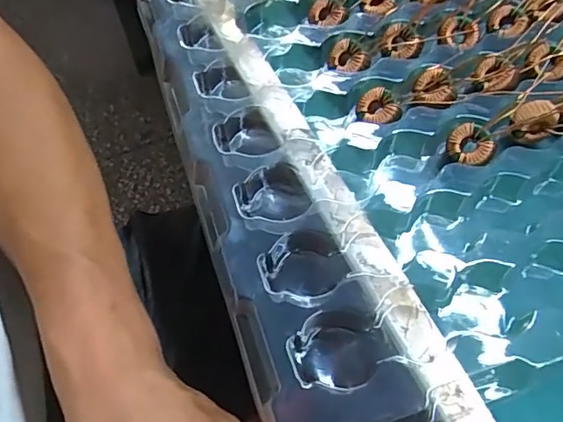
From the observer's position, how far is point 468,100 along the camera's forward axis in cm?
26.4

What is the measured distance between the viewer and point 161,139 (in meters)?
1.211

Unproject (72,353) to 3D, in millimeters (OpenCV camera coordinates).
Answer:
(-94, 64, 231)

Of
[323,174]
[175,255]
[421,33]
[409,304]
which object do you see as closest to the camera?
[409,304]

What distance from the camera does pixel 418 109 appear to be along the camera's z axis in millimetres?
260

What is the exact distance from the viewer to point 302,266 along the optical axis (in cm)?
23.3

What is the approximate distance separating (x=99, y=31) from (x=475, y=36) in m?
1.386

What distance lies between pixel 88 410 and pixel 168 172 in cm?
96.5

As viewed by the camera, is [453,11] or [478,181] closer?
[478,181]

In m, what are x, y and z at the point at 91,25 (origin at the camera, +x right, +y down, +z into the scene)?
(-0.537, -0.523, 1.458)

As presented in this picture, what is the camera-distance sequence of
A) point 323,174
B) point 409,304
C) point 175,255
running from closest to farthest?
point 409,304, point 323,174, point 175,255

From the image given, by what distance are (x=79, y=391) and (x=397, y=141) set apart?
0.188m

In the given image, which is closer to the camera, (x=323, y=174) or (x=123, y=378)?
(x=123, y=378)

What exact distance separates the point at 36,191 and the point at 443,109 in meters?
0.211

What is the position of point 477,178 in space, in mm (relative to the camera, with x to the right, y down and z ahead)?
(92, -15, 242)

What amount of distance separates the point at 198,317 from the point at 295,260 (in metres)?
0.196

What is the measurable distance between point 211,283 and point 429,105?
0.220 m

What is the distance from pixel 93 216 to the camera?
270 millimetres

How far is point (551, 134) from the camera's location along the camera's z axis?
0.850 ft

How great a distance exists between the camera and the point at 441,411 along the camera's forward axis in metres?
0.195

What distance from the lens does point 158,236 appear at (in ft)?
1.369

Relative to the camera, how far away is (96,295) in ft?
0.807

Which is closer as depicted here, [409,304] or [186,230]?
[409,304]
